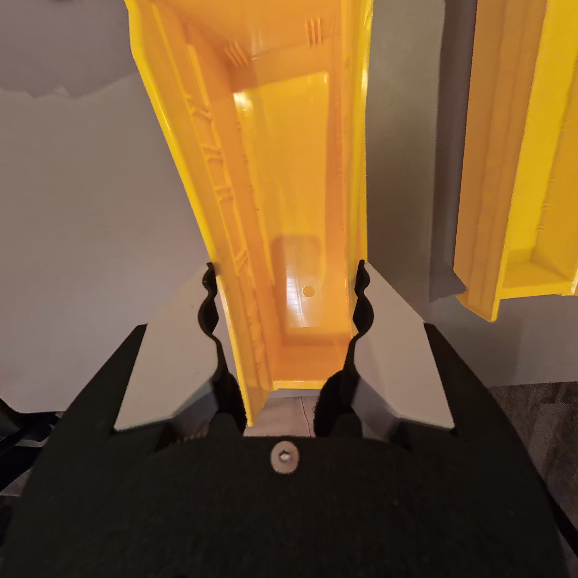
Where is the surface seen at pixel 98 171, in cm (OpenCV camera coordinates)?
(-23.4, -14.5, 29.8)

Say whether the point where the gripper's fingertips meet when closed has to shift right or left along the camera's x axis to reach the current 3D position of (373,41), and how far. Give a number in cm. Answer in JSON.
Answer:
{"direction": "right", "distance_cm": 7.4}

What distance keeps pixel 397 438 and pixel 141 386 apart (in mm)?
71

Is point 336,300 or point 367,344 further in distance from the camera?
point 336,300

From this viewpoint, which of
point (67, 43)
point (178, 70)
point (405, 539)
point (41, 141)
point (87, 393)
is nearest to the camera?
point (405, 539)

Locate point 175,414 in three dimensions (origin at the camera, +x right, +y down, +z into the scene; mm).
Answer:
(-29, 32, 61)

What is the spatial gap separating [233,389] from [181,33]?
0.207m

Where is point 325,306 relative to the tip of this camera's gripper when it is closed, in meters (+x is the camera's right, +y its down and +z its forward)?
(0.041, 0.034, 0.121)

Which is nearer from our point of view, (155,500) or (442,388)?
(155,500)

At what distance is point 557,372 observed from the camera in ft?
1.104

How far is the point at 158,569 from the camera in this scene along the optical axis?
37mm

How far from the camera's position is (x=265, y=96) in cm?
19.2

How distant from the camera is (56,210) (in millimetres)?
330

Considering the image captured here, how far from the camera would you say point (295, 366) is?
0.875 feet

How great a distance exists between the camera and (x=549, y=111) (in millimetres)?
218

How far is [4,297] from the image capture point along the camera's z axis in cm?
41.7

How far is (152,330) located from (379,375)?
0.254 ft

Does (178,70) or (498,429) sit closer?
(498,429)

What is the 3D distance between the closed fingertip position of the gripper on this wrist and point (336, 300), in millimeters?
129

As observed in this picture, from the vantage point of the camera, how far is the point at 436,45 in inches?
8.23

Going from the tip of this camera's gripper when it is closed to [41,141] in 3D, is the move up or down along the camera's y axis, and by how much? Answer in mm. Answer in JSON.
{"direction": "up", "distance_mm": 162}

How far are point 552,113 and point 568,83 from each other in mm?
21

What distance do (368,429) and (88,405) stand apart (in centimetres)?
7.7

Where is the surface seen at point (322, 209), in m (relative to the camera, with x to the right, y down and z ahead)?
(0.032, -0.075, 0.227)

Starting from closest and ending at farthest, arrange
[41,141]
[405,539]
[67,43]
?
1. [405,539]
2. [67,43]
3. [41,141]

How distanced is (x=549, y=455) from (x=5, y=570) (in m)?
2.062

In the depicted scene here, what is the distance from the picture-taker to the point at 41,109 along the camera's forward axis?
27.5 centimetres
